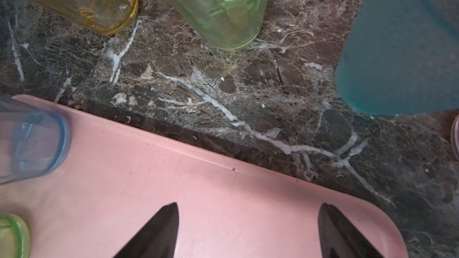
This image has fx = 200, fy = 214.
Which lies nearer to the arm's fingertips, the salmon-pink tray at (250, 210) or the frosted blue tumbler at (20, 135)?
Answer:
The salmon-pink tray is nearest.
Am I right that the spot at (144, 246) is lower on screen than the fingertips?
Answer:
Yes.
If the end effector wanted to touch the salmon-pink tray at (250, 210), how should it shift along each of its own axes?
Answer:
You'd move 4 mm to the right, 55 mm down and 44 mm forward.
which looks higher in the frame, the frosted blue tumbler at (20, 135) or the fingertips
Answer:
The frosted blue tumbler at (20, 135) is higher in the frame.
